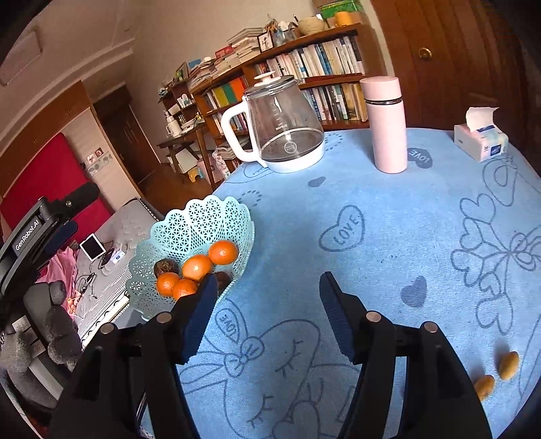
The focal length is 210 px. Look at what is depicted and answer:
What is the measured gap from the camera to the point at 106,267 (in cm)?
112.4

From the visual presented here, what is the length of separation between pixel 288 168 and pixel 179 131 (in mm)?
2135

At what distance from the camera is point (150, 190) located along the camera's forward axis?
353.4cm

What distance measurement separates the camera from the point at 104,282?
3.254ft

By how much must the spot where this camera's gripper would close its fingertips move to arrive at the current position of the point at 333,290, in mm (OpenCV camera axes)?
(30, -3, -36)

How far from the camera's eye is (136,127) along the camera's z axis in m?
4.38

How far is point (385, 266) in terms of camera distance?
203mm

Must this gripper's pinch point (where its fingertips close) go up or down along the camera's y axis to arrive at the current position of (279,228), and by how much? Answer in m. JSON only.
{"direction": "up", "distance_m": 0.027}

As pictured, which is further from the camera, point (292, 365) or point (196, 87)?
point (196, 87)

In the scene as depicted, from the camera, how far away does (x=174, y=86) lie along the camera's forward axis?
1.89 meters

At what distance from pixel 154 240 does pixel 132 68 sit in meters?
4.57

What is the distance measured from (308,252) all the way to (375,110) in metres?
0.23

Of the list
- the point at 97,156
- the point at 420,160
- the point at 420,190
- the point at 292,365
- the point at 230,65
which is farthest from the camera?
the point at 97,156

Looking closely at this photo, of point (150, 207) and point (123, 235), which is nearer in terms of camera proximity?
point (123, 235)

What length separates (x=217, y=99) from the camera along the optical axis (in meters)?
1.60

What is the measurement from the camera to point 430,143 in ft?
1.04

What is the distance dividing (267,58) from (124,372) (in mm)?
1433

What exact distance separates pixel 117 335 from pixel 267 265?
0.22m

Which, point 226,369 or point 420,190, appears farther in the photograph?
point 420,190

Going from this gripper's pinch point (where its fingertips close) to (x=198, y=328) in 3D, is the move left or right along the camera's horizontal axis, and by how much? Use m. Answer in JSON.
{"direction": "left", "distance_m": 0.032}

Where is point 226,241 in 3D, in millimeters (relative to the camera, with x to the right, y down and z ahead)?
(-56, 26, 276)

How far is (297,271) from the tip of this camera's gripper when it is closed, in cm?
12.2

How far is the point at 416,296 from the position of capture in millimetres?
163

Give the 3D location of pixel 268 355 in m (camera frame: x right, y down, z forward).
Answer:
(0.000, 0.133, 0.179)

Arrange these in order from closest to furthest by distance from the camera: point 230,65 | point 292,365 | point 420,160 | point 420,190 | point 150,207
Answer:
point 292,365 → point 420,190 → point 420,160 → point 230,65 → point 150,207

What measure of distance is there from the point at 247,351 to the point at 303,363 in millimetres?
61

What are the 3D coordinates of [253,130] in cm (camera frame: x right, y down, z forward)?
(-3.2, -18.9, 39.9)
